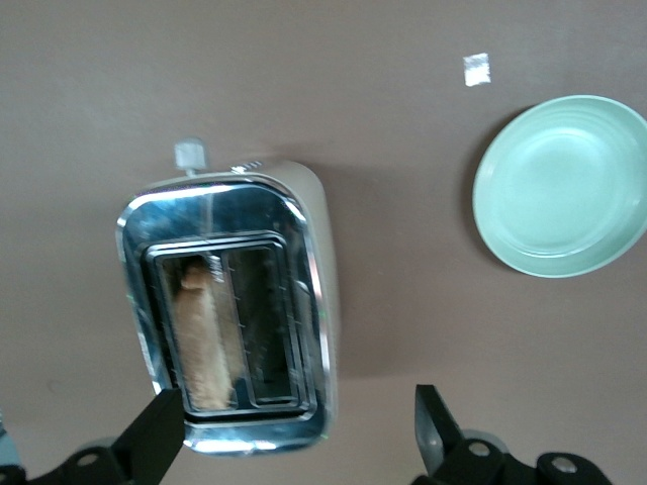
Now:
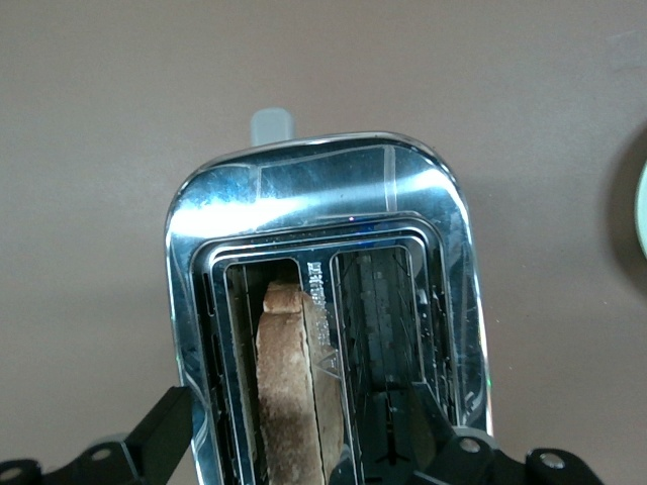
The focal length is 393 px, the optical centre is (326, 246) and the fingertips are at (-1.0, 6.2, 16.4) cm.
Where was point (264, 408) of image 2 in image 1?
[182, 345]
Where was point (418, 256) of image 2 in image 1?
[278, 253]
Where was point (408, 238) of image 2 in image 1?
[272, 243]
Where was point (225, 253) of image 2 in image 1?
[160, 250]
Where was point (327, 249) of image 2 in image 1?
[221, 249]
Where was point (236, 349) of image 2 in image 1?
[170, 308]
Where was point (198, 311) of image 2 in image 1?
[145, 285]
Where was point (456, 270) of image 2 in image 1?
[299, 263]
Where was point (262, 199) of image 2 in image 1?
[179, 219]
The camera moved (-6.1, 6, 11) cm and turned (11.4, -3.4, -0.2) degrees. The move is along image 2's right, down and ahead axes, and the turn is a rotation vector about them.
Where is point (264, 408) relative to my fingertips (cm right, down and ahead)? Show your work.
In image 1: (182, 345)
Lens distortion: small
Without the rotation = (182, 345) rotated by (-11.4, 3.4, 0.2) degrees = (198, 430)
Parallax in x = 198 − 264 = -66 px
Pixels from centre = 198 − 326 = -128 px
Depth = (focal length × move right − pixels from centre × move ahead) ÷ parallax = (393 × (-6.1) − (-128) × 11) ÷ (-66) = (-2397.3 − (-1408)) ÷ (-66) = -989.3 ÷ (-66) = 15.0 cm
Right of the camera = (x − centre x) × depth ÷ focal length = (264 − 326) × 15.0 ÷ 393 = -2.4 cm
Down from the camera = (y − centre y) × depth ÷ focal length = (408 − 246) × 15.0 ÷ 393 = 6.2 cm
From the fingertips = (right, down, depth) − fingertips = (-2.4, 6.2, 15.0) − (-1.0, 6.2, 16.4) = (-1.4, 0.0, -1.4) cm
Between the fingers? yes
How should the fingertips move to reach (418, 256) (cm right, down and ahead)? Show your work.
In image 1: (278, 253)
Lens distortion: small
Without the rotation = (278, 253) rotated by (-11.4, 3.4, 0.2) degrees = (301, 332)
Parallax in x = 301 − 418 = -117 px
Pixels from centre = 301 − 326 = -25 px
Depth = (focal length × move right − pixels from centre × move ahead) ÷ parallax = (393 × (-6.1) − (-25) × 11) ÷ (-117) = (-2397.3 − (-275)) ÷ (-117) = -2122.3 ÷ (-117) = 18.1 cm
Right of the camera = (x − centre x) × depth ÷ focal length = (418 − 326) × 18.1 ÷ 393 = 4.2 cm
Down from the camera = (y − centre y) × depth ÷ focal length = (256 − 246) × 18.1 ÷ 393 = 0.5 cm
From the fingertips = (right, down, depth) − fingertips = (4.2, 0.5, 18.1) − (-1.0, 6.2, 16.4) = (5.2, -5.7, 1.7) cm
Between the fingers? no
